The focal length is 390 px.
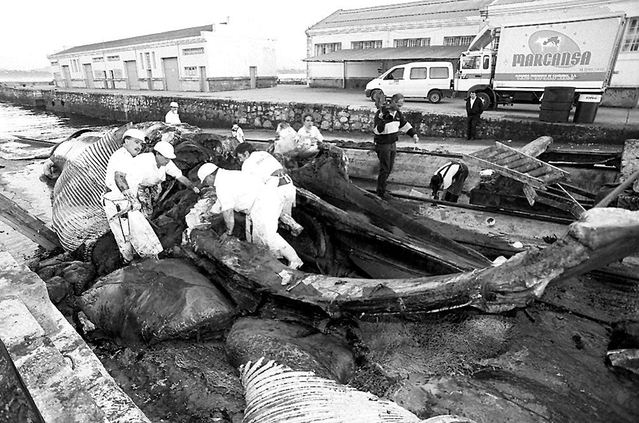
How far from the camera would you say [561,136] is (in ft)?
30.1

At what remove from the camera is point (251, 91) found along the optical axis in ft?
74.2

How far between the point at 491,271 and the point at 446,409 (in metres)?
0.96

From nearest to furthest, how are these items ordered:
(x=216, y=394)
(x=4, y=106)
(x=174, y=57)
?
(x=216, y=394)
(x=174, y=57)
(x=4, y=106)

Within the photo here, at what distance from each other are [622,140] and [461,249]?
24.8 ft

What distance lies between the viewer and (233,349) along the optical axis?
298 centimetres

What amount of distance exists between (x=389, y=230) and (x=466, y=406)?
6.23ft

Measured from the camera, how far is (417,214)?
17.0ft

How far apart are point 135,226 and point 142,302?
1139 mm

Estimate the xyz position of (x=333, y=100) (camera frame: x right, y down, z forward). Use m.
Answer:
(0.56, -4.55, 15.95)

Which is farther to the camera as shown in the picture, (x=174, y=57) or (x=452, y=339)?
(x=174, y=57)

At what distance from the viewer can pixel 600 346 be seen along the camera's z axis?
10.1 feet

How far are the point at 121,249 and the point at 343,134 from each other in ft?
30.4

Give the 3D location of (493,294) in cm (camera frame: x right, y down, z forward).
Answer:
(109, 52, 243)

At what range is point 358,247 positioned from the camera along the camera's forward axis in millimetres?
3992

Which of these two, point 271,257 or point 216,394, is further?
point 271,257

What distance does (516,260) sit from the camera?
2.37 metres

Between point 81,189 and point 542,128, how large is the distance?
9.90 m

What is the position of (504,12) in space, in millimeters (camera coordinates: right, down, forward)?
(5562, -5992, 11672)

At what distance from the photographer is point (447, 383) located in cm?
276

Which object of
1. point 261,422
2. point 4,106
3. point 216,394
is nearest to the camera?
point 261,422

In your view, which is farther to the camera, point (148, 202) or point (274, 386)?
point (148, 202)

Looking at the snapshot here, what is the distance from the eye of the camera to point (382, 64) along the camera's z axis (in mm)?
21453
